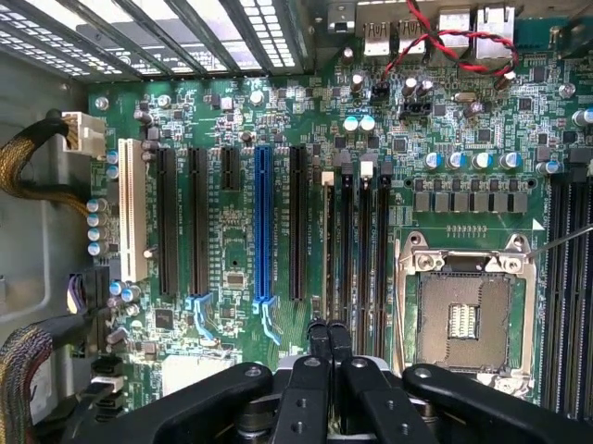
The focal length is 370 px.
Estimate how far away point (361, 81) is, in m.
0.199
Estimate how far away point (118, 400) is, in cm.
23.7
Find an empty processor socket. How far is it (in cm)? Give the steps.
Location: (461, 318)
Opposite edges: (419, 319), (508, 324)
Span in the image = sqrt((508 - 419)^2 + (324 - 319)^2) = 89 px
Real span ≈ 4.9 cm
Depth = focal length * real span / span in the image = 370 * 4.9 / 89 = 20.4 cm
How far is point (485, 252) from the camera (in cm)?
20.1
